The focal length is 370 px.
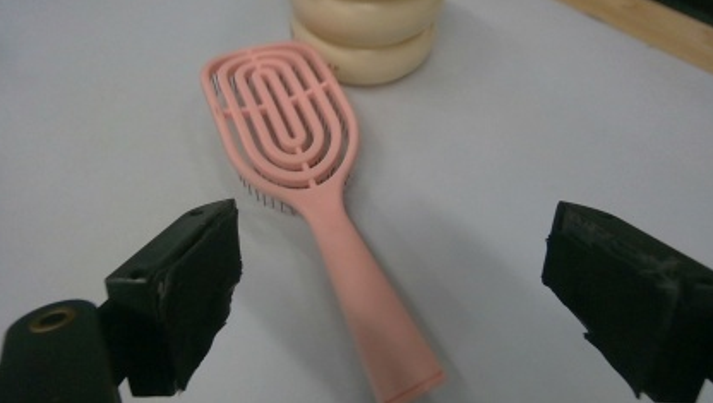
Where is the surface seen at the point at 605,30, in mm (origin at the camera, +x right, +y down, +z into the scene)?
(204, -140, 302)

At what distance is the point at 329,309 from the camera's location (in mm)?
190

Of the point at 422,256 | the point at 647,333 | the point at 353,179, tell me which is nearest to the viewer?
the point at 647,333

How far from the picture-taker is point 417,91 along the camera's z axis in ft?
0.856

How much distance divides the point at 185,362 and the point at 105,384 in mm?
23

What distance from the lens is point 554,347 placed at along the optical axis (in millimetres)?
186

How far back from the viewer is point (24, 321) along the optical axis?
59 millimetres

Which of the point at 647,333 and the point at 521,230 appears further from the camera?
the point at 521,230

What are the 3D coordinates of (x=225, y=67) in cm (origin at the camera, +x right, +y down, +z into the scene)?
(-7.9, -8.1, 22.4)

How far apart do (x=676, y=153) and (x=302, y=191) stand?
0.244m

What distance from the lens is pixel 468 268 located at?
0.203 metres

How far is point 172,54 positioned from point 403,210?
7.96 inches

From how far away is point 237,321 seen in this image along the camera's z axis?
0.186 meters

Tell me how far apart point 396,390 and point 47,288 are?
182 mm

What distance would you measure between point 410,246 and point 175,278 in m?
0.156

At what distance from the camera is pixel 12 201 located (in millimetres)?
210

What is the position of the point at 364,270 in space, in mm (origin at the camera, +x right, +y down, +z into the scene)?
(4, 32, 174)

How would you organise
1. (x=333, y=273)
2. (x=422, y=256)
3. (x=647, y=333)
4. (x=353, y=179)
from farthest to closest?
(x=353, y=179) → (x=422, y=256) → (x=333, y=273) → (x=647, y=333)

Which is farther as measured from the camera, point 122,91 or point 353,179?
point 122,91

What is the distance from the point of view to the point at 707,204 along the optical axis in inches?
8.91

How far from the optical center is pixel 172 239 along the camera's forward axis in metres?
0.072

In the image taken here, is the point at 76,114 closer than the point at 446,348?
No

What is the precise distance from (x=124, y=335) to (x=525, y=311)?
0.608 feet
